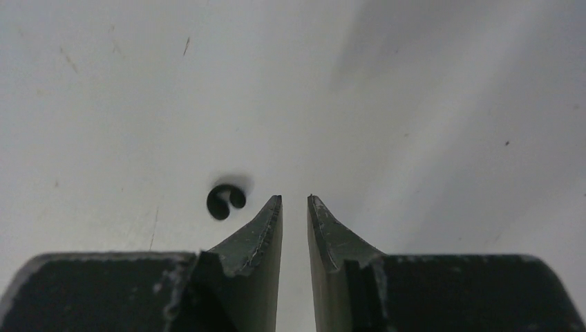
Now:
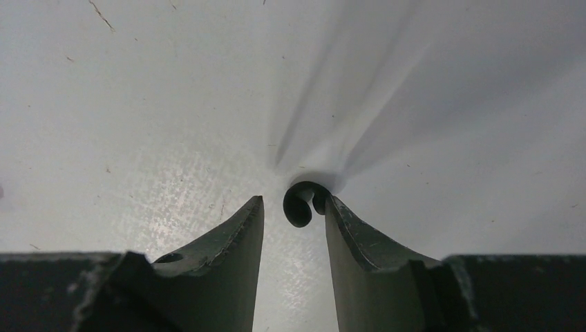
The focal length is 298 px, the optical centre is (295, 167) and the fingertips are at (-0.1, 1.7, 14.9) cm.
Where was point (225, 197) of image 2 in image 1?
[159, 203]
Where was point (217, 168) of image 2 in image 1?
[151, 178]
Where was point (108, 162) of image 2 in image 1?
[57, 178]
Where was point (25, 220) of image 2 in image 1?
out of view
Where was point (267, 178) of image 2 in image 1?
[194, 183]
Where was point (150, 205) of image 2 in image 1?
[94, 215]
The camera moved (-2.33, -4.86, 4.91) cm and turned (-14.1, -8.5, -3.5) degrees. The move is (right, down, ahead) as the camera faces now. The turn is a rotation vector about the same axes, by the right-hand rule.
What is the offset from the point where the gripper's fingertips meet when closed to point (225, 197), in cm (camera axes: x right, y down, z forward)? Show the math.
Same point in image 1: (159, 203)
Lens distortion: small
Without the rotation = (159, 203) rotated by (14.1, 8.5, 3.5) degrees = (209, 123)
Parallax in y = 123 - 197 = -74 px
Pixels from centre = 123 - 167 = -44 px
Depth = (focal length * move down - pixels from centre * move ahead) / parallax = (298 * (-4.86) - (-44) * 4.91) / (-74) = (-1448.28 - (-216.04)) / (-74) = -1232.24 / (-74) = 16.7 cm
Right of the camera = (x - centre x) * depth / focal length = (225 - 295) * 16.7 / 298 = -3.9 cm
Down from the camera = (y - centre y) * depth / focal length = (197 - 167) * 16.7 / 298 = 1.7 cm
From the fingertips = (right, down, depth) - fingertips = (-3.9, 1.7, 16.7) - (-0.1, 1.7, 14.9) = (-3.8, 0.0, 1.8) cm
Between the fingers? maybe
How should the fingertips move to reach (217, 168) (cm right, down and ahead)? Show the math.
Same point in image 1: (151, 178)
Lens distortion: small
Without the rotation = (151, 178) rotated by (14.1, 8.5, 3.5) degrees = (201, 98)
Parallax in y = 98 - 168 = -70 px
Pixels from centre = 98 - 167 = -69 px
Depth = (focal length * move down - pixels from centre * move ahead) / parallax = (298 * (-4.86) - (-69) * 4.91) / (-70) = (-1448.28 - (-338.79)) / (-70) = -1109.49 / (-70) = 15.8 cm
Right of the camera = (x - centre x) * depth / focal length = (217 - 295) * 15.8 / 298 = -4.1 cm
Down from the camera = (y - centre y) * depth / focal length = (168 - 167) * 15.8 / 298 = 0.1 cm
From the fingertips = (right, down, depth) - fingertips = (-4.1, 0.1, 15.8) - (-0.1, 1.7, 14.9) = (-4.0, -1.6, 0.9) cm
Between the fingers? no
